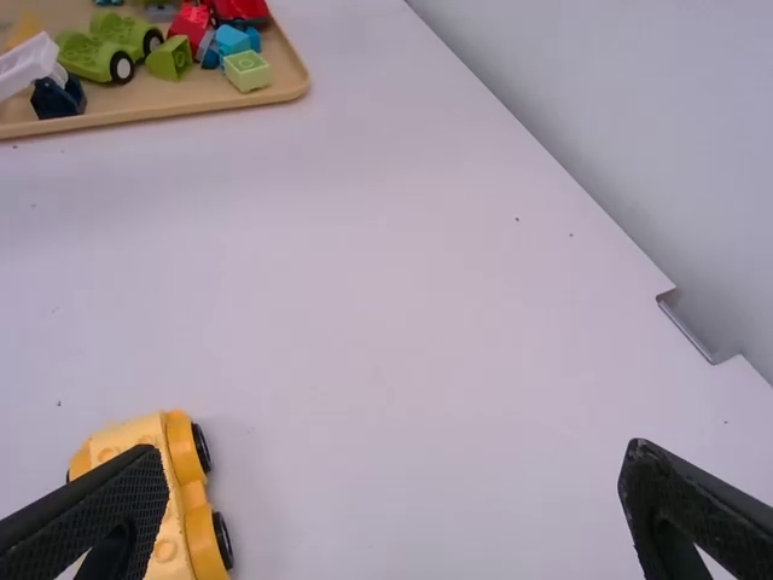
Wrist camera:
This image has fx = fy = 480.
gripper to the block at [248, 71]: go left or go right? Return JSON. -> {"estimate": "left"}
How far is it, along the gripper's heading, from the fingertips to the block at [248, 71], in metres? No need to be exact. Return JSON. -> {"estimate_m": 0.42}
